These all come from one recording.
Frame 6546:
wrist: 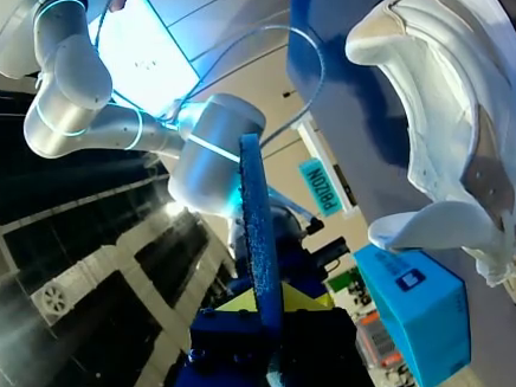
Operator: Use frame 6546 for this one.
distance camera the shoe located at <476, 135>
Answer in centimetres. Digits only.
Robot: 8.4
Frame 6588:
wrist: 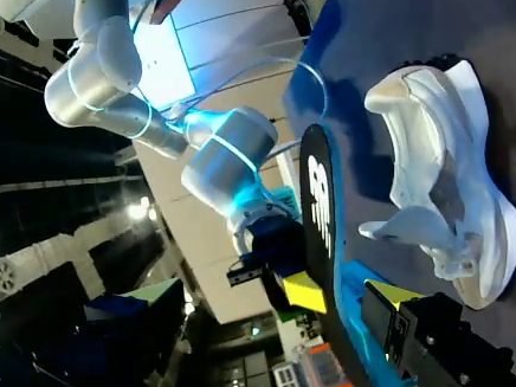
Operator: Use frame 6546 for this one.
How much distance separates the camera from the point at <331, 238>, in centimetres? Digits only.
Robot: 255.9
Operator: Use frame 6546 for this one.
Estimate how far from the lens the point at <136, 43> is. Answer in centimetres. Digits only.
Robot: 141.9
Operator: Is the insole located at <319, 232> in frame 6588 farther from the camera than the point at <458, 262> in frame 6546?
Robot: No
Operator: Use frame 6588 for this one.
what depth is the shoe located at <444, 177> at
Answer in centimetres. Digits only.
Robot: 15.8
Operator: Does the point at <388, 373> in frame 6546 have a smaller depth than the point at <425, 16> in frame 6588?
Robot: No
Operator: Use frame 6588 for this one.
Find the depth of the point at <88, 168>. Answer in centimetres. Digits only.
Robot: 461.6
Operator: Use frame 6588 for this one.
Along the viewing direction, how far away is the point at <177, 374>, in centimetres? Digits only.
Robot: 576.5
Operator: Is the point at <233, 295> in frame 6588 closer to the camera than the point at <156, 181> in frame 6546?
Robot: Yes
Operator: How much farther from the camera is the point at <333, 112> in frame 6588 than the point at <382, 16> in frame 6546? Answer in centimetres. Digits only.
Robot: 46.3
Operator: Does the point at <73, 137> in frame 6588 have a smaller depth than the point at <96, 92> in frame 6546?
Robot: No
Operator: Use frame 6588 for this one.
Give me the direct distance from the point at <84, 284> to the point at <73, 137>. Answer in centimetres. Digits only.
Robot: 309.3
